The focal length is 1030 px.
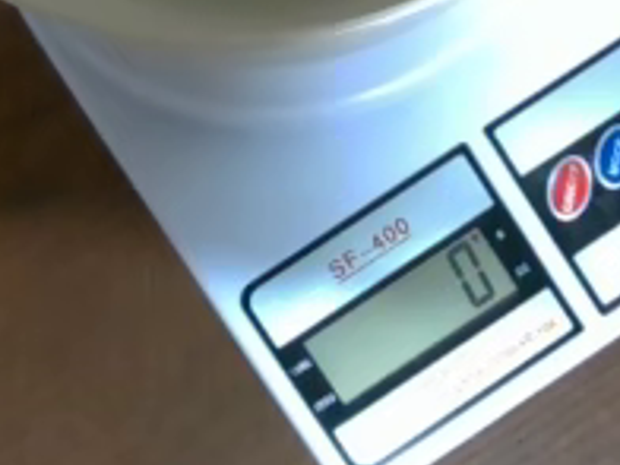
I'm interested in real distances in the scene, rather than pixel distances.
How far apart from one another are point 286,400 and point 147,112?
0.255ft

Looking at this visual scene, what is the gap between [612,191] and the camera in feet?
0.836

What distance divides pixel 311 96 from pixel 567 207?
6.9 cm

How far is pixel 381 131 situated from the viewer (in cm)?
25.3

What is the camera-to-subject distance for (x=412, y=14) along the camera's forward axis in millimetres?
176

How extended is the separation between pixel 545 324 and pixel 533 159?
4.1 centimetres

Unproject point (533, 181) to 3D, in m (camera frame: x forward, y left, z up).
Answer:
(0.254, -0.055, 0.012)

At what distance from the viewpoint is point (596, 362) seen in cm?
26.6

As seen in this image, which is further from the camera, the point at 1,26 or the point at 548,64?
the point at 1,26

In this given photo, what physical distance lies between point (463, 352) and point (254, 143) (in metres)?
0.072

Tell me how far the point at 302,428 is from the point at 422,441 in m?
0.030

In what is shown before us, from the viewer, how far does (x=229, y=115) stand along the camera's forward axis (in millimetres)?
252

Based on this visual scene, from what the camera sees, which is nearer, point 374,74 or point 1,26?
point 374,74

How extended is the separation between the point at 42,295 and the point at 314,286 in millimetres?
75

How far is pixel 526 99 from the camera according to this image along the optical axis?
25.5cm

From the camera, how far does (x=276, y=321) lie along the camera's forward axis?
0.822 feet

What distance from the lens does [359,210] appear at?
0.252 meters

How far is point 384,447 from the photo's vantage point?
24.9cm

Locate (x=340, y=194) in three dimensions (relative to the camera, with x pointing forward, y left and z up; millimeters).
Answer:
(252, -8, 9)

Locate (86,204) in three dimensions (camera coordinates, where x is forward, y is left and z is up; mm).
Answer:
(276, 59, 7)
